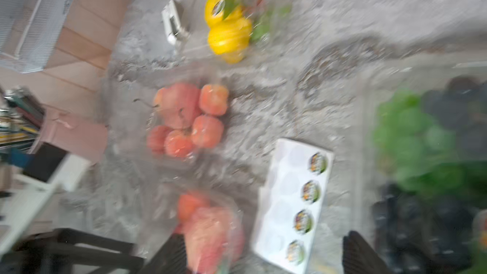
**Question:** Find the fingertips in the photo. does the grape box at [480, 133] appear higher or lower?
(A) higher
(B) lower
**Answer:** (A) higher

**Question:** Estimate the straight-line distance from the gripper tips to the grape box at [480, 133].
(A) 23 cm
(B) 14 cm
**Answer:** (B) 14 cm

